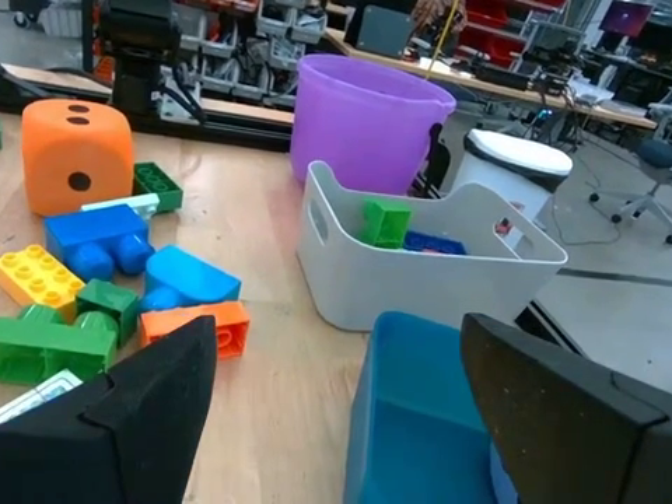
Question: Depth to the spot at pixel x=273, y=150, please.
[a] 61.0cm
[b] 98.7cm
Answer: [a] 61.0cm

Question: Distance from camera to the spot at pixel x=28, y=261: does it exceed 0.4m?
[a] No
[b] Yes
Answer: [a] No

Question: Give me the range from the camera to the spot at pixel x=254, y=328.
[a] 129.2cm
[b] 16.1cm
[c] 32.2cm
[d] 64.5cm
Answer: [c] 32.2cm

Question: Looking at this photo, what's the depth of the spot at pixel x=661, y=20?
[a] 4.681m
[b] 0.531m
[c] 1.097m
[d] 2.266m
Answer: [a] 4.681m

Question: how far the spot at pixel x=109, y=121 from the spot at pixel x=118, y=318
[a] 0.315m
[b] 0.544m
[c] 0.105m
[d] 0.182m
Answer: [d] 0.182m

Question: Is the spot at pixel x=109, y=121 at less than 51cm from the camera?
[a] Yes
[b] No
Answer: [a] Yes

